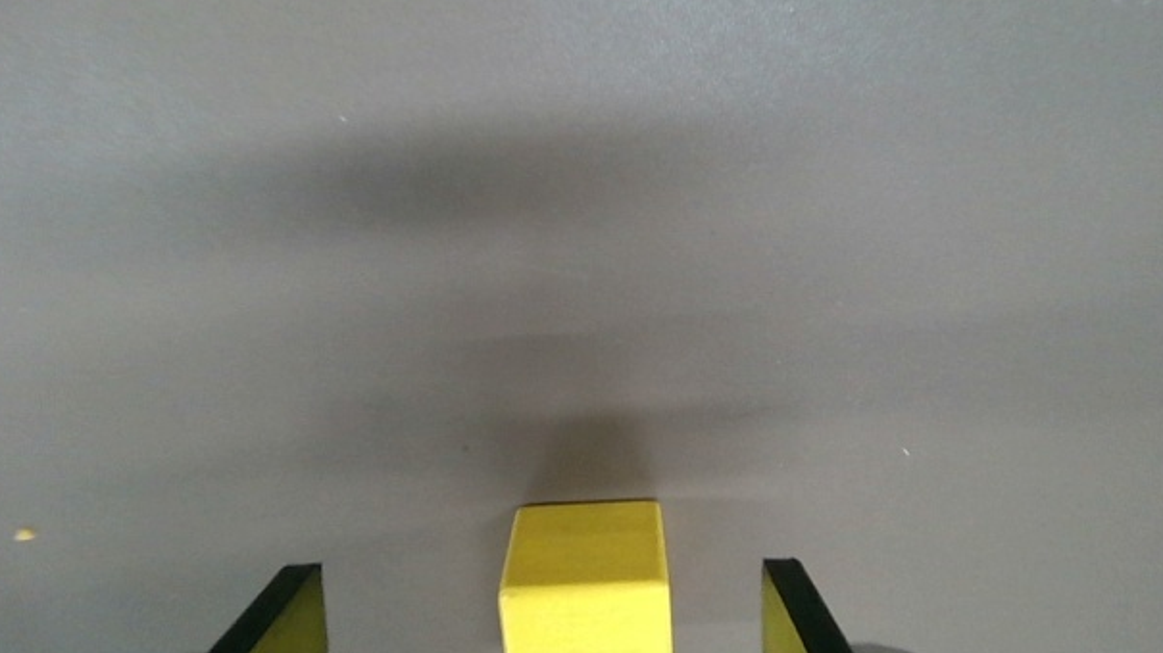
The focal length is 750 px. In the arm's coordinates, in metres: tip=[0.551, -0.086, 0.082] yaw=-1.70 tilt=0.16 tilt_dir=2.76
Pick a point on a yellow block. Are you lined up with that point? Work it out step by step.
Yellow block: at (585, 575)
Going straight down, the gripper lands at: (568, 410)
Gap right in the image: about 0.007 m
Gap up in the image: about -0.036 m
Image right, in the arm's axes = (cos(yaw), sin(yaw)) = (cos(-1.70), sin(-1.70)) = (-0.129, -0.992)
Image up, in the arm's axes = (-sin(yaw), cos(yaw)) = (0.992, -0.129)
Move = gap right * image right + gap up * image up = 0.007 * (-0.129, -0.992) + (-0.036) * (0.992, -0.129) = (-0.037, -0.002) m
Target = tip + move = (0.551, -0.086) + (-0.037, -0.002) = (0.514, -0.088) m
Distance to move = sqrt((-0.037)^2 + (-0.002)^2) = 0.037 m
Lined up (within 0.02 m)? 0.037 >= 0.02, so no
